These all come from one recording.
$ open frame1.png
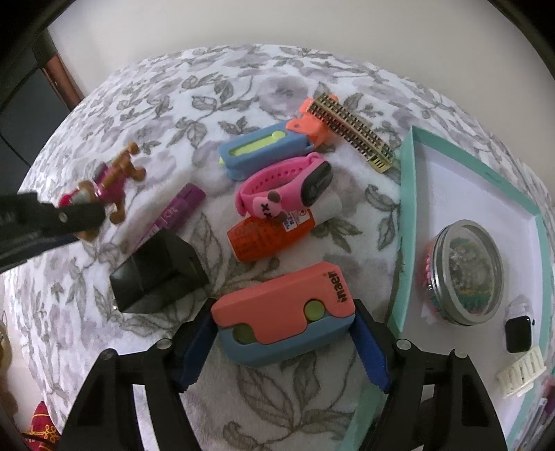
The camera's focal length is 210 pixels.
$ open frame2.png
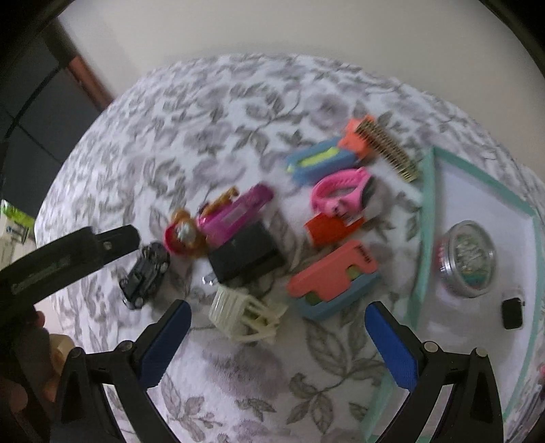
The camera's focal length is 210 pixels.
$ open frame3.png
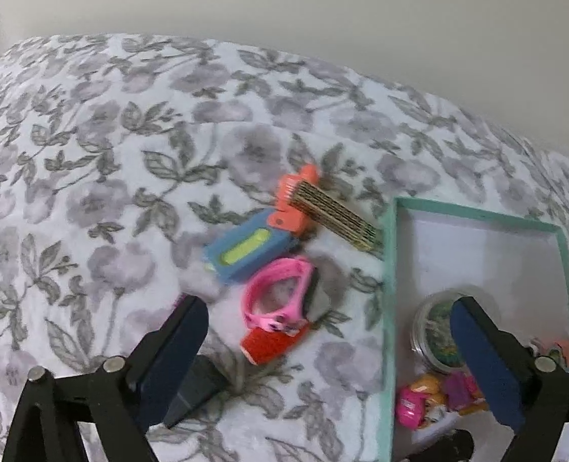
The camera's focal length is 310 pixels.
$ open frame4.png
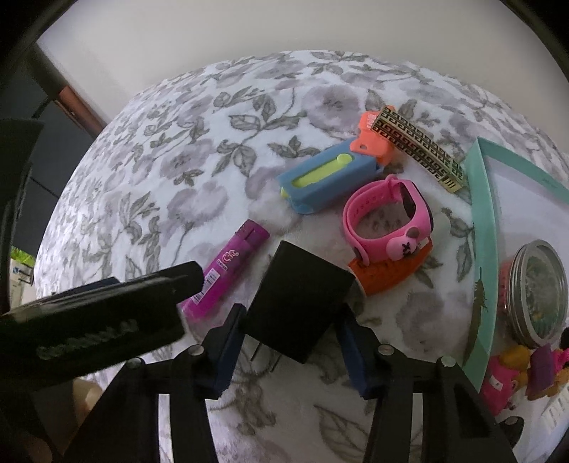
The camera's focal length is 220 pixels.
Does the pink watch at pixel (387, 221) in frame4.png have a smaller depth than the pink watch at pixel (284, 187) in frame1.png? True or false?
false
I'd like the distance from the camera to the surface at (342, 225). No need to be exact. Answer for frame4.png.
about 14cm
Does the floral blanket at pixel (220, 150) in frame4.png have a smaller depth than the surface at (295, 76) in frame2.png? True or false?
true
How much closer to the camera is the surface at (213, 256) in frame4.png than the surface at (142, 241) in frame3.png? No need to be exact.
10cm
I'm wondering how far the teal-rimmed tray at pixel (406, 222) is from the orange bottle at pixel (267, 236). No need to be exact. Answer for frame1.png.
about 9cm
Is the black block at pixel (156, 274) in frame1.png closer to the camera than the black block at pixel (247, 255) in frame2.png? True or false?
true
